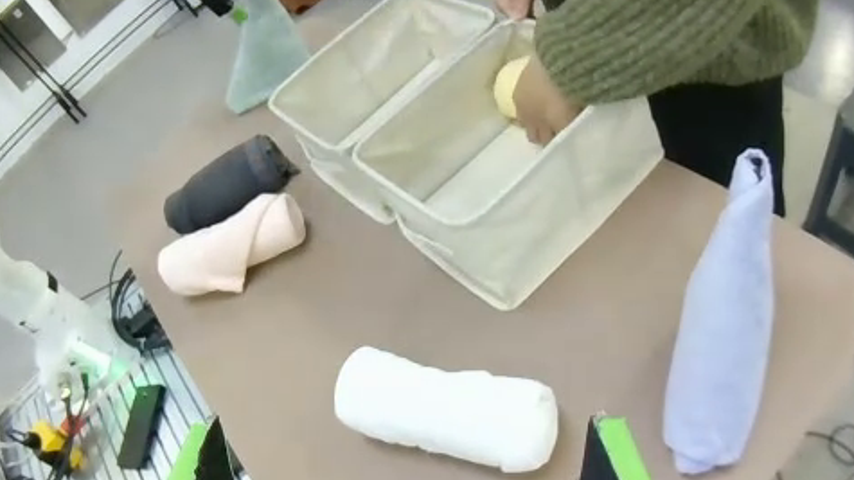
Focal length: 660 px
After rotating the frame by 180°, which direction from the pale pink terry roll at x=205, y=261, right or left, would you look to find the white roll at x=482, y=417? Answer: left
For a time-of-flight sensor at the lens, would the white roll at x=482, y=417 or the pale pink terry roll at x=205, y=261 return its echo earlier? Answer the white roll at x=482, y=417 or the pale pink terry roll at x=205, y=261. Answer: the white roll
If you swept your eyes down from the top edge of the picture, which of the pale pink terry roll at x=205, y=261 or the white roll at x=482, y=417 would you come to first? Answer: the pale pink terry roll
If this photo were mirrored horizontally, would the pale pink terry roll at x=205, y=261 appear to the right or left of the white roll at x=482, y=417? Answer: right
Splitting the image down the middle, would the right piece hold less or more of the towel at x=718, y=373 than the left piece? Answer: more
